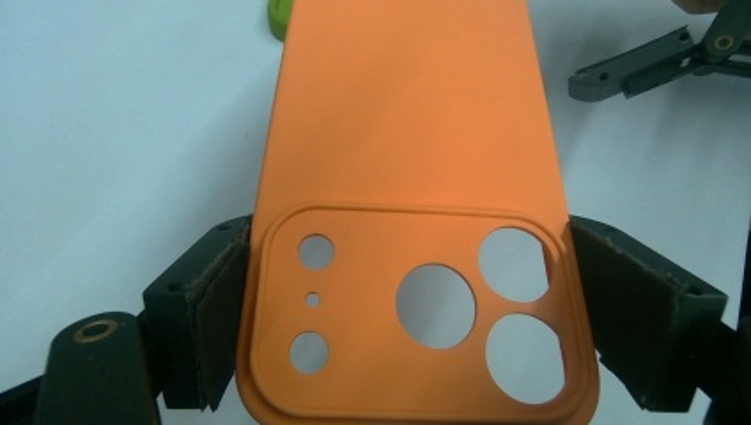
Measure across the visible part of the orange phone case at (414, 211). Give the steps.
Real size ≈ 6.8 cm
Edge pixels: (255, 211), (565, 211)
Size in the image = 565 - 255 = 310 px
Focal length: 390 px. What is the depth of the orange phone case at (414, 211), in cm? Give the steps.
Distance = focal length · real size / size in the image = 390 · 6.8 / 310 = 8.6 cm
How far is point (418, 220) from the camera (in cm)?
8.4
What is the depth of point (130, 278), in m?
0.162
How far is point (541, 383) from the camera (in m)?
0.165
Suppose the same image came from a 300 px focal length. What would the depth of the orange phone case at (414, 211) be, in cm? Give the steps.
Distance = focal length · real size / size in the image = 300 · 6.8 / 310 = 6.6 cm
